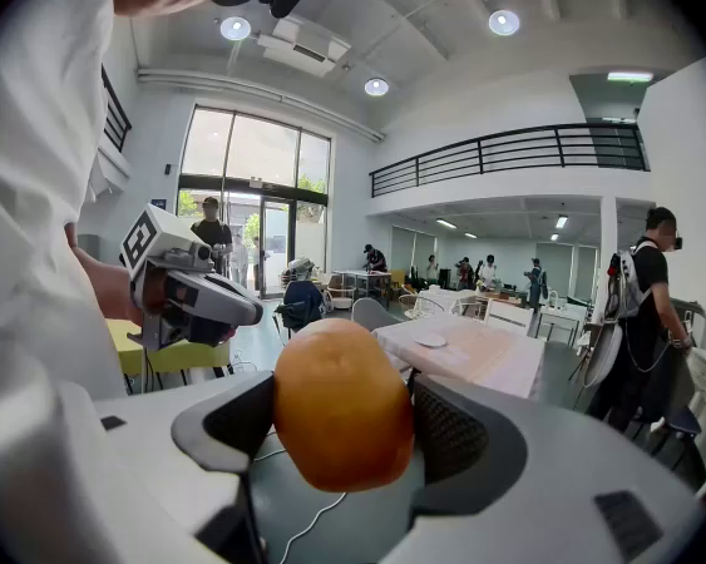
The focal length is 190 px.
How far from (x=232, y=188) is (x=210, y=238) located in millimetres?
2810

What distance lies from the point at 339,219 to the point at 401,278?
115.67 inches

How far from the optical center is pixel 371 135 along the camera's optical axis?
479.8 cm

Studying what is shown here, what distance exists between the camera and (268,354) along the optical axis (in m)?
1.985

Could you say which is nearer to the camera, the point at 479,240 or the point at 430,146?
the point at 430,146

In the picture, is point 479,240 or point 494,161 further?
point 479,240

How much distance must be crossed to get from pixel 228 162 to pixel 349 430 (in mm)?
4854

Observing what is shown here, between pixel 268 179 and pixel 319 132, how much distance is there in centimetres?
200.7

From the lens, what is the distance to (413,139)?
13.301 feet

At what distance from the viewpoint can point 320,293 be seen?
2.077m

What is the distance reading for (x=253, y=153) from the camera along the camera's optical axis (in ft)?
11.373

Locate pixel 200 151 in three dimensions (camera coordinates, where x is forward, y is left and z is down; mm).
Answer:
(2759, 3130, -2720)

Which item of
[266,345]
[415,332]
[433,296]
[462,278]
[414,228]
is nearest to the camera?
[415,332]

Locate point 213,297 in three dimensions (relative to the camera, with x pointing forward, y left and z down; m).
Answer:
(0.138, 0.118, 0.013)

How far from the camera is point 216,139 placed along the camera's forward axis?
289.4 centimetres

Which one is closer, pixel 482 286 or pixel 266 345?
pixel 266 345

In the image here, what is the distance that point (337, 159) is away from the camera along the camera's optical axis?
4.545m

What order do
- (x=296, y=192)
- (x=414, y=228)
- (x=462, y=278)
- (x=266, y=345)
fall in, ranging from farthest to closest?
(x=414, y=228)
(x=462, y=278)
(x=296, y=192)
(x=266, y=345)

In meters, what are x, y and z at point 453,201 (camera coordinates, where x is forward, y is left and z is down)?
(3.402, -2.026, -1.632)

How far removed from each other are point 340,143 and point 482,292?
17.154 ft

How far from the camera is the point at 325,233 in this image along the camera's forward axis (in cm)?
493.0

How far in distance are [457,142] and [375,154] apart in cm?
260.2

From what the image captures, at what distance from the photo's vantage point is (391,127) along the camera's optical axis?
4.514 meters
